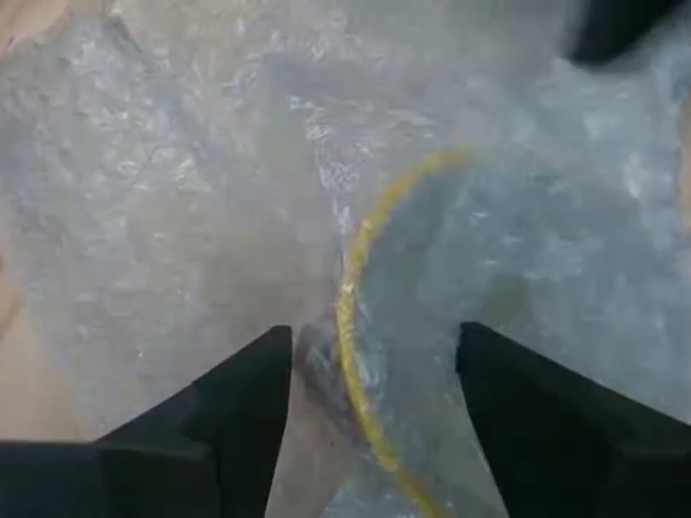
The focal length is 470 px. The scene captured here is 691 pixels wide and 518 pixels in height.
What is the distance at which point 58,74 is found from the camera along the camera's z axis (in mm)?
196

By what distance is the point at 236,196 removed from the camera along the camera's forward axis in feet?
0.677

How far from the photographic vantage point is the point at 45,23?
0.684 ft

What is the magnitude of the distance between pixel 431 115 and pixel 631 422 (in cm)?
21.9

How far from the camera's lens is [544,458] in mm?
72

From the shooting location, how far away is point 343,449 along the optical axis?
17.6 centimetres

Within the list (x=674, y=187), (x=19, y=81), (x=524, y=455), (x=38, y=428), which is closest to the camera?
(x=524, y=455)

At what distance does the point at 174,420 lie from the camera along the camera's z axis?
6.1cm

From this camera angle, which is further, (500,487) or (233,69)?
(233,69)

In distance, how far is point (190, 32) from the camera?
0.228m

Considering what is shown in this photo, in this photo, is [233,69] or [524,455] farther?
[233,69]

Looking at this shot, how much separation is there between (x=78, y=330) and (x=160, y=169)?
7.5 centimetres

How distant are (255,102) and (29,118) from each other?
9.7 centimetres

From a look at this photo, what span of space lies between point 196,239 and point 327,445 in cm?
9.7

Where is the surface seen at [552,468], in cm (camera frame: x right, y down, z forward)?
(3.1, 3.1, 7.0)

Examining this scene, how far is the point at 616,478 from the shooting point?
5.7 cm

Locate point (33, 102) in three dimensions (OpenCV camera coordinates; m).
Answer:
(-0.130, -0.065, 0.188)

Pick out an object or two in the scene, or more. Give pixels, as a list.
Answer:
- yellow ring [351, 288]
